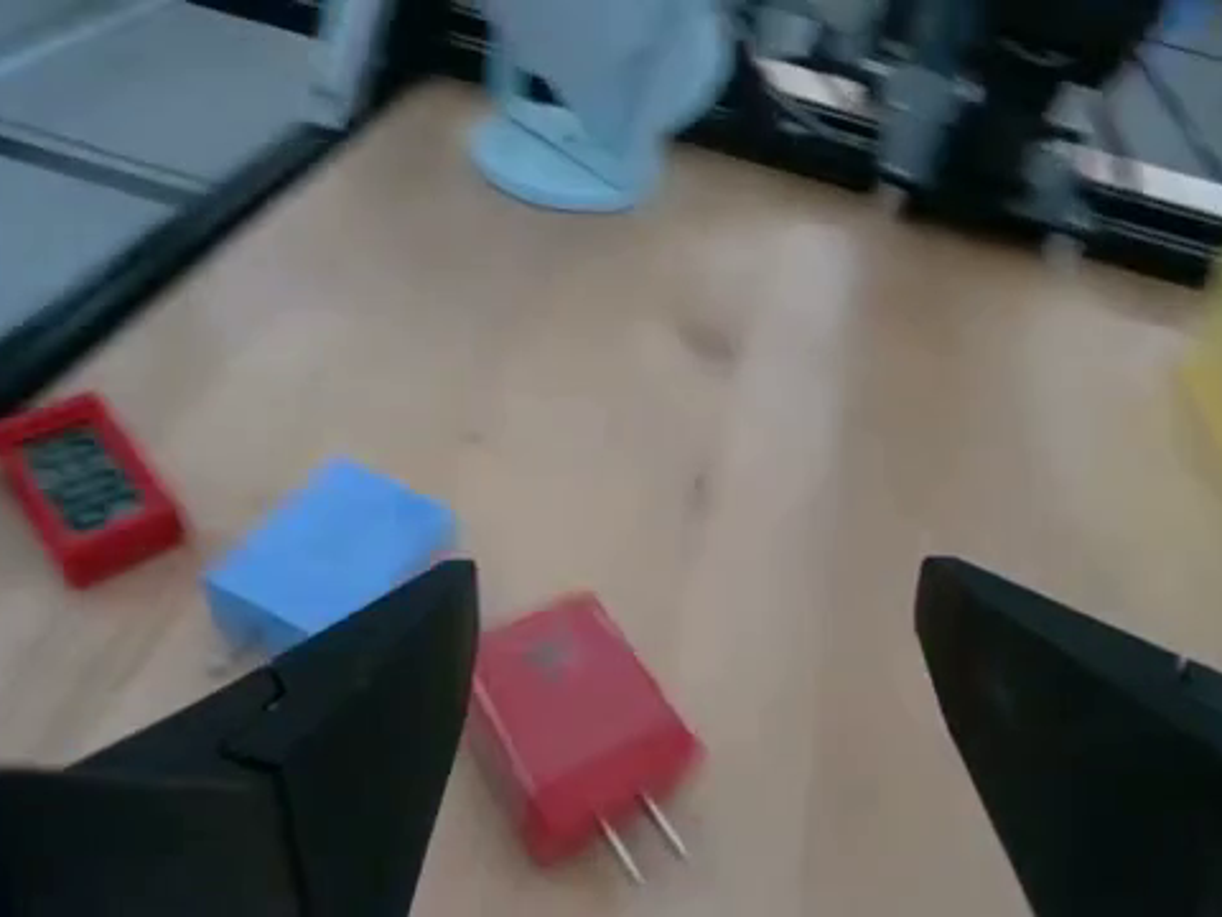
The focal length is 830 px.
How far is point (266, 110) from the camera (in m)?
2.048
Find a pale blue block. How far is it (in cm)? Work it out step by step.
Position in the image: (355, 533)
Endpoints: (217, 618), (412, 492)
Apparent size = sqrt((412 - 217)^2 + (618 - 492)^2) = 232 px
True size ≈ 6.2 cm
Depth = focal length * true size / apparent size = 830 * 6.2 / 232 = 22.2 cm
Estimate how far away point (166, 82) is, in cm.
207.0
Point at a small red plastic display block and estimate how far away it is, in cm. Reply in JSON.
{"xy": [100, 505], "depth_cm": 24.6}
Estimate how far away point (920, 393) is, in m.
0.377
